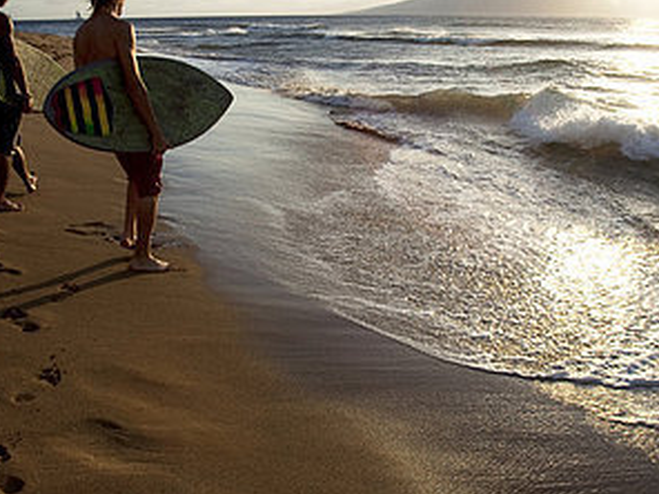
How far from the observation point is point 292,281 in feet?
13.6

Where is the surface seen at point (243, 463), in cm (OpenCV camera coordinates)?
(-29, 76, 233)

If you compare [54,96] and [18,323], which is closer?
[18,323]

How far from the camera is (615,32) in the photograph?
54.4 meters

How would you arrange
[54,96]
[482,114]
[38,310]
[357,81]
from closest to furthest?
[38,310] < [54,96] < [482,114] < [357,81]

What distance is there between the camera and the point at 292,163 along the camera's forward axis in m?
7.50

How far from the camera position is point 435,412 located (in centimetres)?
277

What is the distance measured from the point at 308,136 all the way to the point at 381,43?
32555 mm

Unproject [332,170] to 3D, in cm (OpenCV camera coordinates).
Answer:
(5, -88, 730)

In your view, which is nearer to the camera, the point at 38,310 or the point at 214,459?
the point at 214,459

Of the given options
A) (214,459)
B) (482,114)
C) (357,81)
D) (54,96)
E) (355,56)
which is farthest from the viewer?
(355,56)

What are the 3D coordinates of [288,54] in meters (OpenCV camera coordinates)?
(-1.86, -8.93, 29.54)

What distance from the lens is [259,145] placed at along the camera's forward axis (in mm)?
8344

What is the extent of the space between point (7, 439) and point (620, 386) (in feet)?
8.43

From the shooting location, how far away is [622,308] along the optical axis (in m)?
3.83

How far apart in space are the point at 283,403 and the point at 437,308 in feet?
4.51

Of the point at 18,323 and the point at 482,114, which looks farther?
the point at 482,114

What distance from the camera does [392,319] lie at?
12.0 ft

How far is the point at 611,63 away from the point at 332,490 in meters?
26.5

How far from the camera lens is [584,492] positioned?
230 centimetres

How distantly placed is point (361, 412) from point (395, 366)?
1.54 feet

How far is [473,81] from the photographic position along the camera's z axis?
18868mm

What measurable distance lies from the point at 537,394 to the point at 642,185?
5188mm
